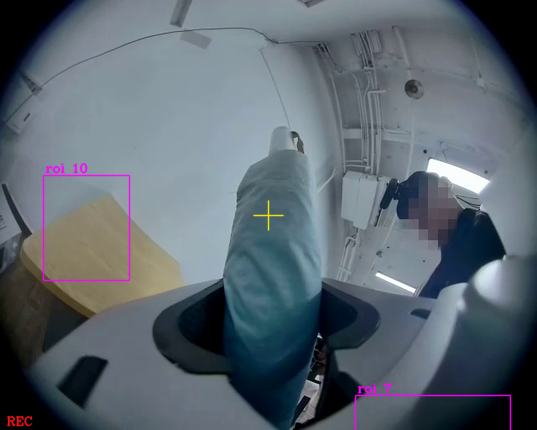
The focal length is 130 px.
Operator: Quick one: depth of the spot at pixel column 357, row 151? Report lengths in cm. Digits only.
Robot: 166
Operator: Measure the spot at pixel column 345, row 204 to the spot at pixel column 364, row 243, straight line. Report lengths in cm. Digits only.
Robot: 204
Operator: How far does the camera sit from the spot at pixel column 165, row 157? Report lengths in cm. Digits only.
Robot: 55
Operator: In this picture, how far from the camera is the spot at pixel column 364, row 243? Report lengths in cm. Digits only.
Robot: 305
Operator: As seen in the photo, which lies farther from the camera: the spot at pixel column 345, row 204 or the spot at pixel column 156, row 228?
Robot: spot at pixel column 345, row 204
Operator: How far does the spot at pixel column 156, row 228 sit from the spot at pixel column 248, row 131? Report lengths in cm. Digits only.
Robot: 89
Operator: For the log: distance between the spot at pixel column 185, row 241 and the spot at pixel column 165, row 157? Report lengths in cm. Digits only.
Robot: 53
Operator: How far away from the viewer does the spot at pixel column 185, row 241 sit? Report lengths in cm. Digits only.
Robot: 75
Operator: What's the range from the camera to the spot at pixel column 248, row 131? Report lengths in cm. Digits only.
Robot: 82
